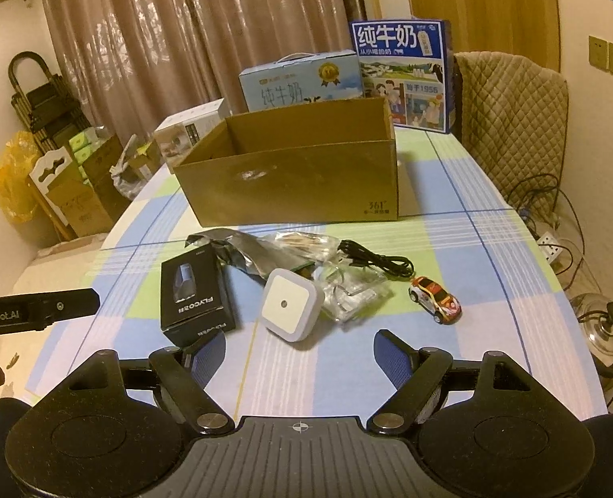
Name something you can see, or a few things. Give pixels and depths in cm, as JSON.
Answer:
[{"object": "cardboard box", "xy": [292, 185], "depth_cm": 41.4}]

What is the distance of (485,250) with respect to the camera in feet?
1.145

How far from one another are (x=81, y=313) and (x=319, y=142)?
52.2cm

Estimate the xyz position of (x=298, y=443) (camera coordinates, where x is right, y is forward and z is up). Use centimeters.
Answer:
(-0.2, 5.0, -3.8)

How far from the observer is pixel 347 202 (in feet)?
1.368

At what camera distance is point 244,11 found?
1131 mm

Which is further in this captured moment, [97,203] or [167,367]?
[97,203]

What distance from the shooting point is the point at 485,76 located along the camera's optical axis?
1.918 feet

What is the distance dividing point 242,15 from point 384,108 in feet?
3.996

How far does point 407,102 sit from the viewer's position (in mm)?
621

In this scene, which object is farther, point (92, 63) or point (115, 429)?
point (92, 63)

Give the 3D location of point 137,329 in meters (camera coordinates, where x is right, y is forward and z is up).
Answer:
(-0.236, 0.359, -0.109)

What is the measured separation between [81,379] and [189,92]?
179.8 centimetres

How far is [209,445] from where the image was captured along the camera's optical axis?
47mm

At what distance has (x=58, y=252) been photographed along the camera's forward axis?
1.170 m

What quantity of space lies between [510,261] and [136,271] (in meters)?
0.574

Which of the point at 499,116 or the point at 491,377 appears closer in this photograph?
the point at 491,377

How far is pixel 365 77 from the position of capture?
0.638 m
